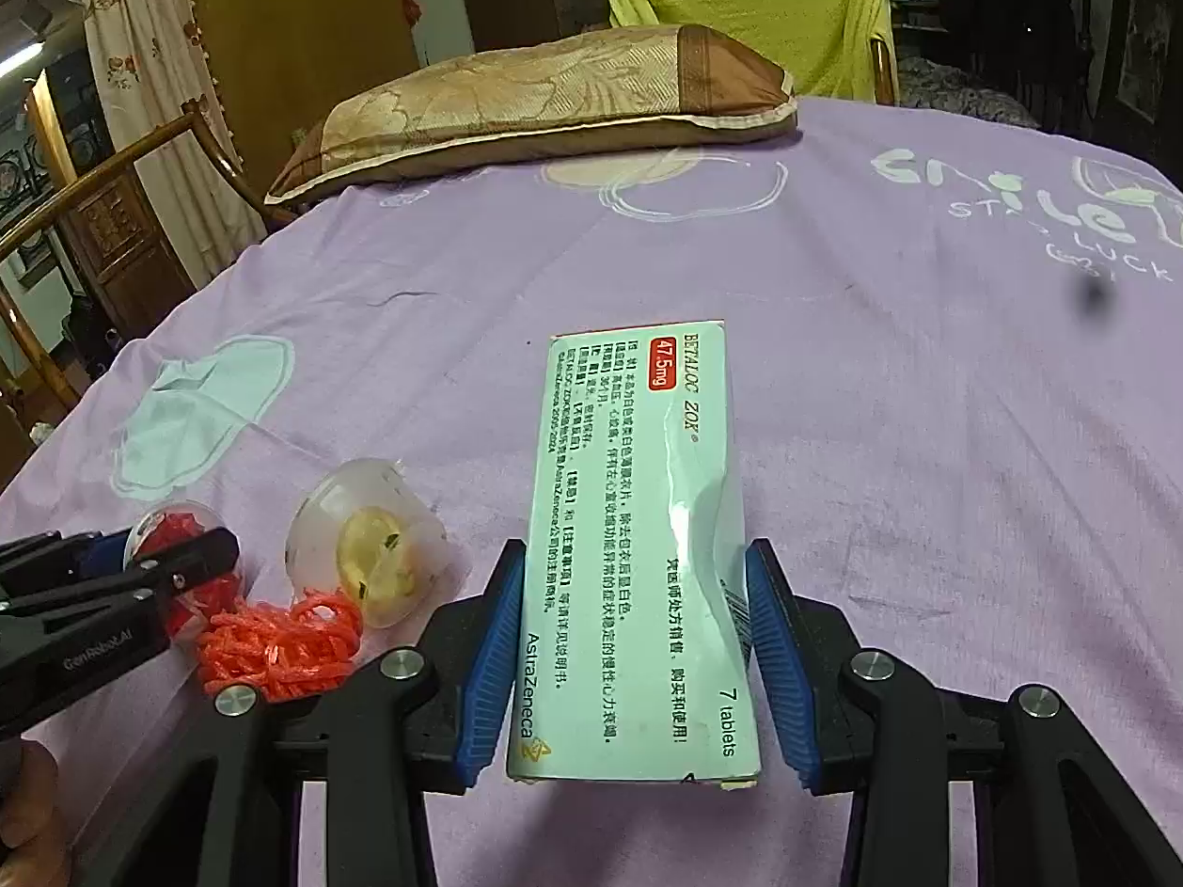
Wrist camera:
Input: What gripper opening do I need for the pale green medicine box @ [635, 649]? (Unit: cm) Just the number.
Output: 4.1
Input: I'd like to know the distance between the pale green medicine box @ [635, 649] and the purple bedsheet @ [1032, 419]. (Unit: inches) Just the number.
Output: 7.7
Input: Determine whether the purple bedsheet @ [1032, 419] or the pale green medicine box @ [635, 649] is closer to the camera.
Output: pale green medicine box
